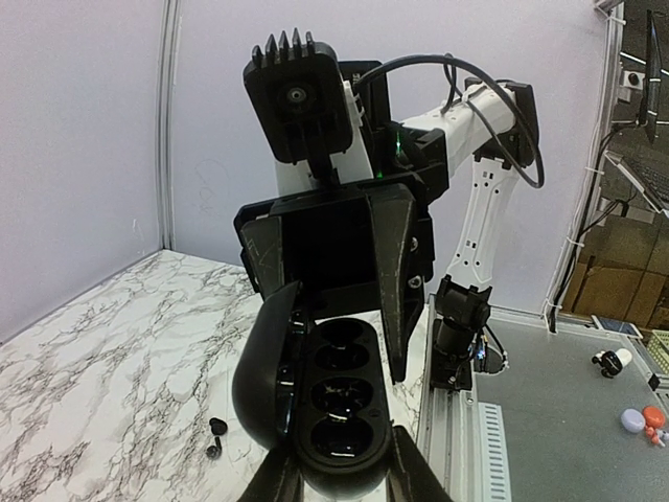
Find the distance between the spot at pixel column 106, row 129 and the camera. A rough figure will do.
64 centimetres.
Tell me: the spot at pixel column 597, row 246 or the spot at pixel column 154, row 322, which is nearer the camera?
The spot at pixel column 154, row 322.
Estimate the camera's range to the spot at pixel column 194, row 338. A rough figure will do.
56 centimetres.
